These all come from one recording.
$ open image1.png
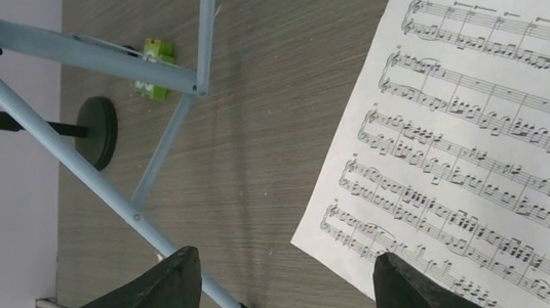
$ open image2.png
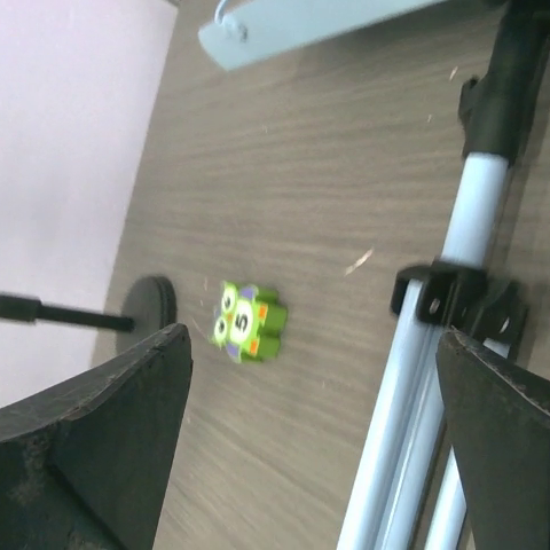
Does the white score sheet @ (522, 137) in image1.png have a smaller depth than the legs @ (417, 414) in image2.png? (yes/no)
No
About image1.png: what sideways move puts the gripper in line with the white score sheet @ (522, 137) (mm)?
145 millimeters to the right
